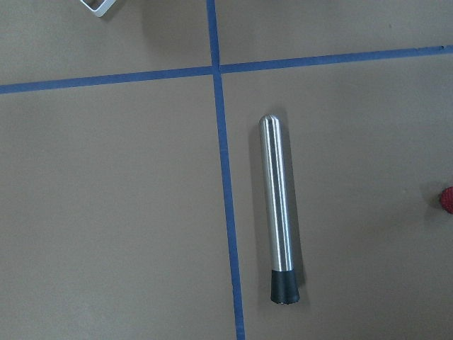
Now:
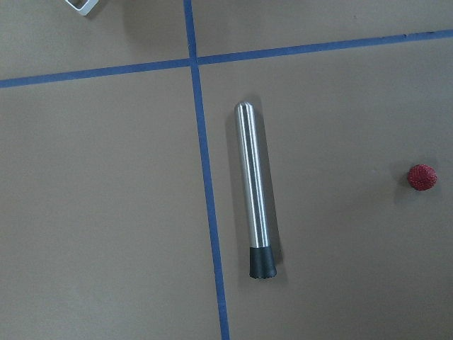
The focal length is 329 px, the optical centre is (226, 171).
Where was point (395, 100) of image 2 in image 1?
[429, 116]
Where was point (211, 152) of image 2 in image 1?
[232, 167]
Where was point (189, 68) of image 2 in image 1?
[211, 76]
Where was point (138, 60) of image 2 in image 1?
[157, 67]
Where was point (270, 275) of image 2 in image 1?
[293, 300]
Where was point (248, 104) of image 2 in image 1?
[274, 118]
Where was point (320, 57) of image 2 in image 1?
[351, 69]
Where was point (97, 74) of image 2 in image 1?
[112, 80]
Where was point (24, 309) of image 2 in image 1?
[31, 327]
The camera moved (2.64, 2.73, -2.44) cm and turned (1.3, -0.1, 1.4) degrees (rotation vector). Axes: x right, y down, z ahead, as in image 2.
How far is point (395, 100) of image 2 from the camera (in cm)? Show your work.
Match in image 1: (429, 116)
Lens distortion: small
Without the rotation = (429, 116) rotated by (-1.3, 0.1, -1.4) degrees = (428, 119)
Shift in x = 428 − 395 = 33 px
Pixels from centre = 428 − 226 = 202 px
Depth = (focal length × move right − pixels from centre × move ahead) / shift = (329 × 2.64 − 202 × (-2.44)) / 33 = (868.56 − (-492.88)) / 33 = 1361.44 / 33 = 41.3 cm
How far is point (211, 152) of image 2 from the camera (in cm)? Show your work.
Match in image 1: (232, 167)
Lens distortion: small
Without the rotation = (232, 167) rotated by (-1.3, 0.1, -1.4) degrees = (233, 174)
Shift in x = 233 − 211 = 22 px
Pixels from centre = 233 − 226 = 7 px
Depth = (focal length × move right − pixels from centre × move ahead) / shift = (329 × 2.64 − 7 × (-2.44)) / 22 = (868.56 − (-17.08)) / 22 = 885.64 / 22 = 40.3 cm
